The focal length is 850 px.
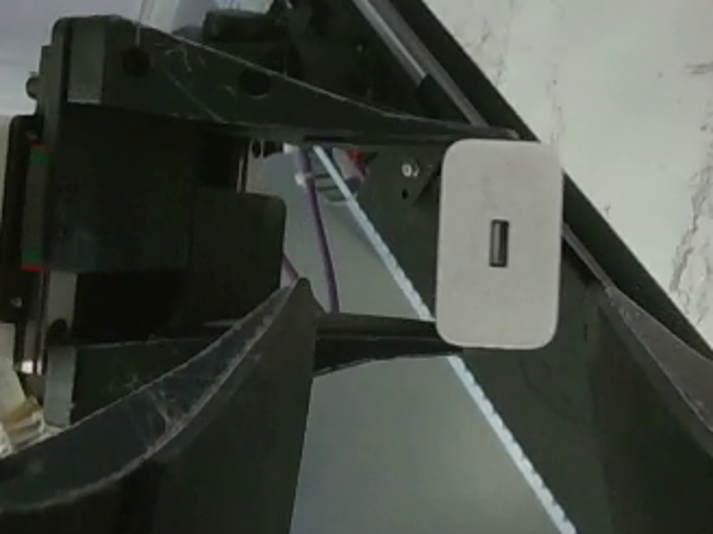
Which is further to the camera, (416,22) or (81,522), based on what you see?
(416,22)

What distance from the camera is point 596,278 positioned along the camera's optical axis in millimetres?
460

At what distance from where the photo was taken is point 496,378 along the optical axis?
0.529 metres

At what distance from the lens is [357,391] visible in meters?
0.660

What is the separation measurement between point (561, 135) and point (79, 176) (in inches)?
12.19

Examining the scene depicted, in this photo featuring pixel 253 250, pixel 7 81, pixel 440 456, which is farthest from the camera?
pixel 7 81

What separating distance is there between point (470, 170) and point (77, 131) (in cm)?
9.7

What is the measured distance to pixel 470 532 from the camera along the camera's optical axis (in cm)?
58.0

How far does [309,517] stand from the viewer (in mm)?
751

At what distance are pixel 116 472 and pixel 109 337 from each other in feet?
0.547

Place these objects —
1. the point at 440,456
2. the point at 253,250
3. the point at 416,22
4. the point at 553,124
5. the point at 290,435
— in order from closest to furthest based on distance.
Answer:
1. the point at 290,435
2. the point at 253,250
3. the point at 553,124
4. the point at 416,22
5. the point at 440,456

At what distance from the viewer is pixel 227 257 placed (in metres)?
0.263

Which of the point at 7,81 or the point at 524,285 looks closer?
the point at 524,285

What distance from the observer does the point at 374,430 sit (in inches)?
25.63

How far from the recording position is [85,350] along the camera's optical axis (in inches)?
8.10

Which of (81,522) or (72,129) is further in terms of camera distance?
(72,129)

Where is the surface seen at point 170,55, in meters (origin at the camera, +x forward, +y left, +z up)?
(0.210, 0.045, 0.052)

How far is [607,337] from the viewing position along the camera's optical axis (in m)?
0.124

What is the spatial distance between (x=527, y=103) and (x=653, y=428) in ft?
1.313

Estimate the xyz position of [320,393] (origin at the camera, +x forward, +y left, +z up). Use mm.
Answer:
(702, 26, -100)

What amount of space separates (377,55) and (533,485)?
0.293 meters

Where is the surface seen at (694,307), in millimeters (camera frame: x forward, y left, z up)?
(409, -168, -20)

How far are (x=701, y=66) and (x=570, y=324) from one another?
162 millimetres
